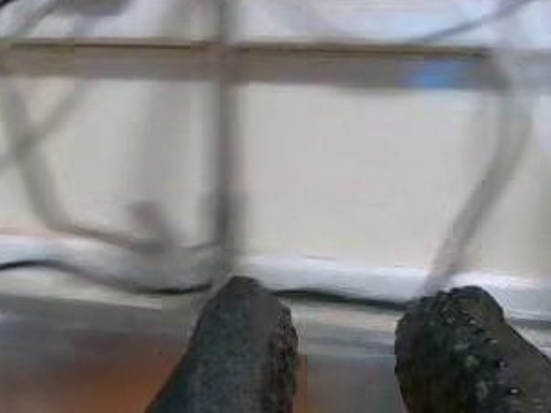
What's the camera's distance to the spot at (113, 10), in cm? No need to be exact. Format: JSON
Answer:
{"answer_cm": 55}
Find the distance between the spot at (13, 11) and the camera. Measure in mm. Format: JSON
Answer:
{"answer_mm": 573}
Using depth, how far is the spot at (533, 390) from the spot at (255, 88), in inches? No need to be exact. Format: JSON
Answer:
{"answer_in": 19}
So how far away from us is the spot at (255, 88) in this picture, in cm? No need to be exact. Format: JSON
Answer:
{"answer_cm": 55}
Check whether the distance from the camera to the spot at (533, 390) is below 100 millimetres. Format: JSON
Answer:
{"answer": true}
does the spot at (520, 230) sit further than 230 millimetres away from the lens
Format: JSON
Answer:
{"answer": true}
